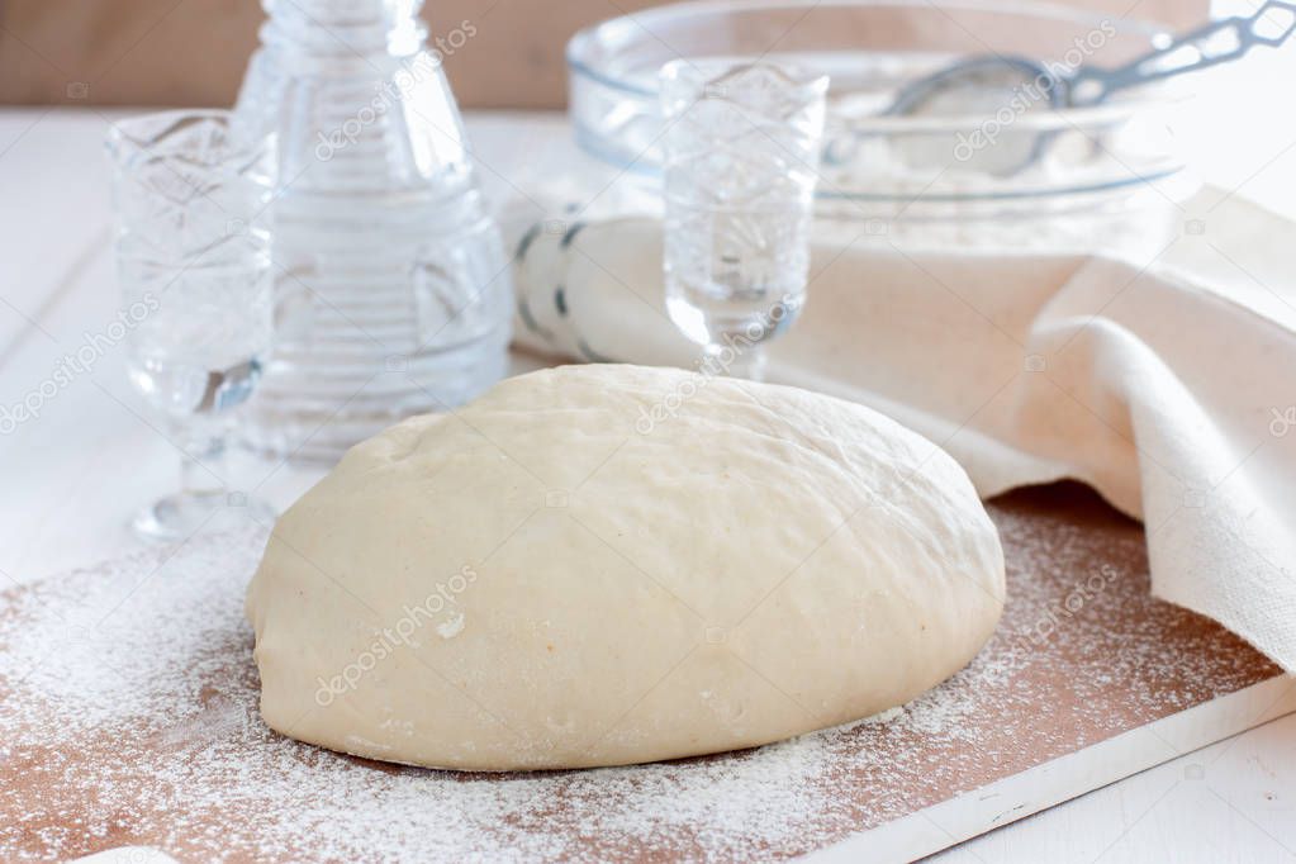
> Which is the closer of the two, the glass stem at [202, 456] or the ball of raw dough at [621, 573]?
The ball of raw dough
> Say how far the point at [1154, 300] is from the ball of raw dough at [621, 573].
24.3 cm
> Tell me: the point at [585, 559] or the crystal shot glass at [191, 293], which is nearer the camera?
The point at [585, 559]
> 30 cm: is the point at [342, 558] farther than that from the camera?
Yes
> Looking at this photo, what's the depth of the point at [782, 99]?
68.4 cm
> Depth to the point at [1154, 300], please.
74.0 cm
